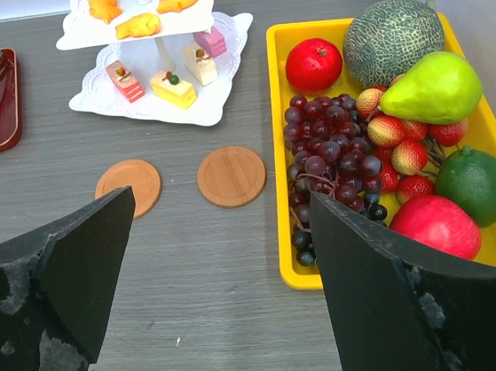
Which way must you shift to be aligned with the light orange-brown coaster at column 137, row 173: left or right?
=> It's left for the light orange-brown coaster at column 137, row 173.
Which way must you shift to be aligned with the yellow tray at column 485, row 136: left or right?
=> It's right for the yellow tray at column 485, row 136.
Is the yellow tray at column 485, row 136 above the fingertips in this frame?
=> Yes.
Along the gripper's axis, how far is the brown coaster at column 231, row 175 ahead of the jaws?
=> Something like 19.0 centimeters.
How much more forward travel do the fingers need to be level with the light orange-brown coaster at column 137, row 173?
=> 20.2 centimeters ahead.
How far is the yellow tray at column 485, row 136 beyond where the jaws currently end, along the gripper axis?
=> The yellow tray at column 485, row 136 is 17.9 centimeters ahead.
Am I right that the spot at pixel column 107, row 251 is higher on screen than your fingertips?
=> No.
